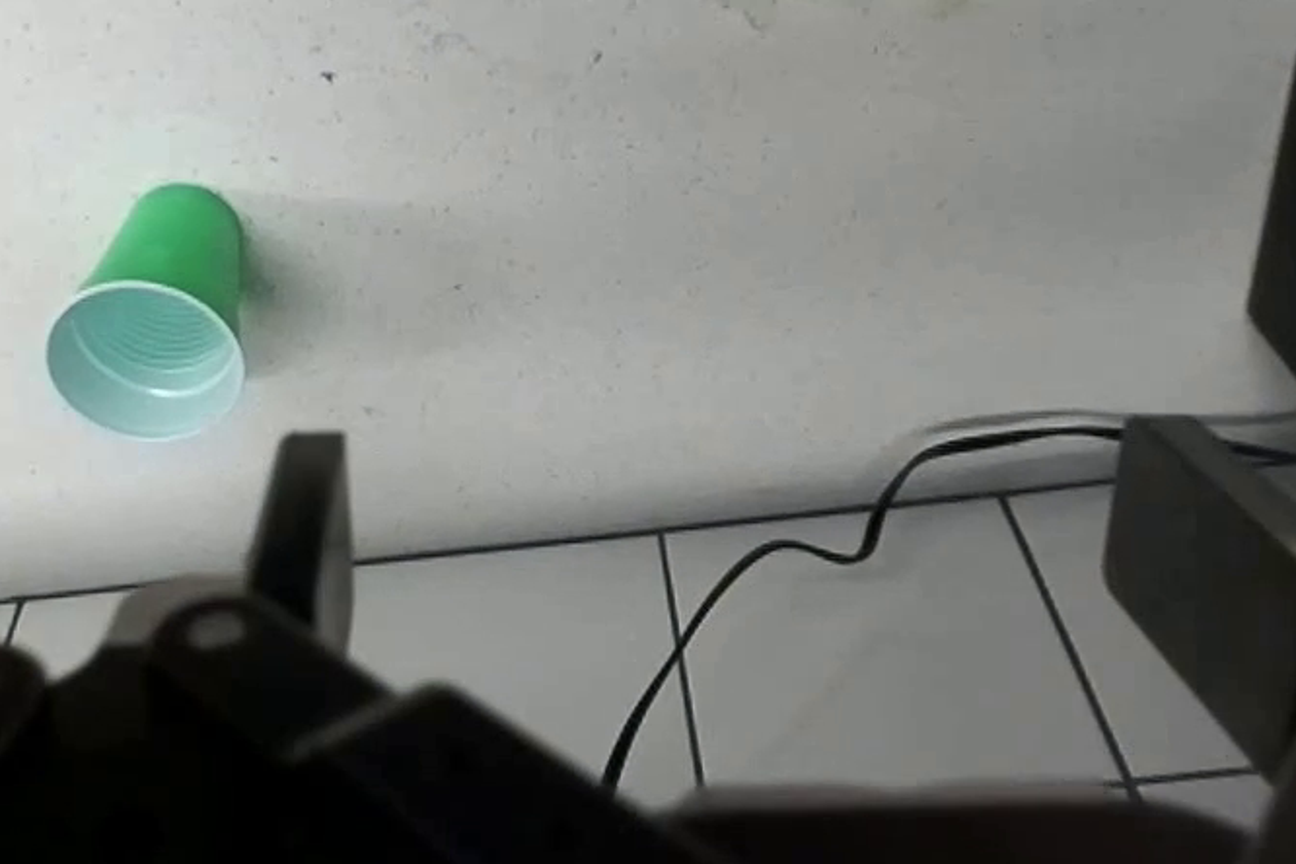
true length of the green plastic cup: 0.124 m.
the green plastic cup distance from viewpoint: 0.691 m.
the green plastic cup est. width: 0.085 m.
